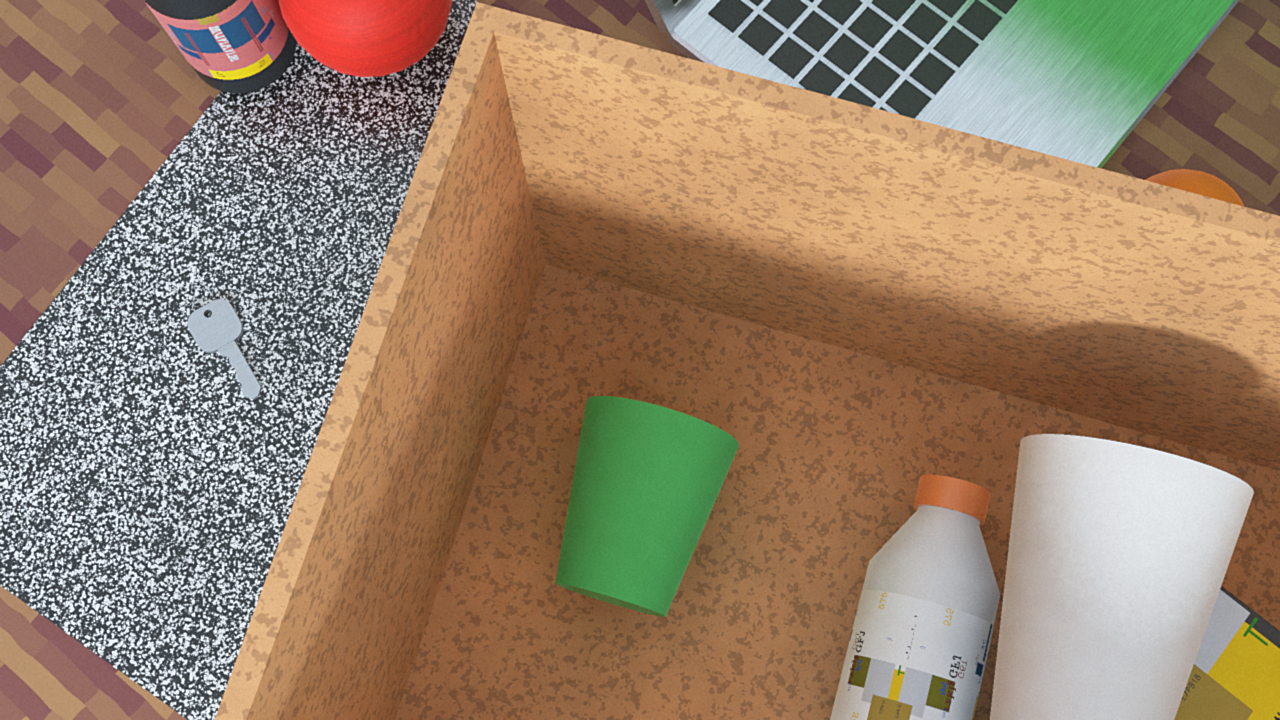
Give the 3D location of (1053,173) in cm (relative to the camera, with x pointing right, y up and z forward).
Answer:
(12.2, 5.5, 36.8)

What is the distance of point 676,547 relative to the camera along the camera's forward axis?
504 mm

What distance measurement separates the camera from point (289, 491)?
56.6cm

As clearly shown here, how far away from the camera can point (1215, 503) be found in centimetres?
41.8

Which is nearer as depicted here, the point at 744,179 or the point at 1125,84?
the point at 744,179

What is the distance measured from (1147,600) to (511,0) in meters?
0.410

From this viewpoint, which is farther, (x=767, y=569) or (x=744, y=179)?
(x=767, y=569)

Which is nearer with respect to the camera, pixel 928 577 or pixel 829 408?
pixel 928 577

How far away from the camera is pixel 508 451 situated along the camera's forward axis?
22.34 inches

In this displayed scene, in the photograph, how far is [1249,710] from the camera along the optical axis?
0.468 meters

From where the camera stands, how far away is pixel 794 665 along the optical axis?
1.784 ft

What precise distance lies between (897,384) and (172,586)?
0.338 meters

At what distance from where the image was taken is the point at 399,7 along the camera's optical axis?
559mm

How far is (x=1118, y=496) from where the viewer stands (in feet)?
1.374

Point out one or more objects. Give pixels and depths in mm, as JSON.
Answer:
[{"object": "key", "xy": [224, 340], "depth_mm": 580}, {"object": "bottle", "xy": [924, 613], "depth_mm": 496}]

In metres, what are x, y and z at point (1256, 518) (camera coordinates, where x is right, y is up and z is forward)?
(0.276, -0.071, 0.560)

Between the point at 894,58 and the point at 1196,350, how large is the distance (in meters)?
0.221

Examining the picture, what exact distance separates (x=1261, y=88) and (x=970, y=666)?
33.2 centimetres
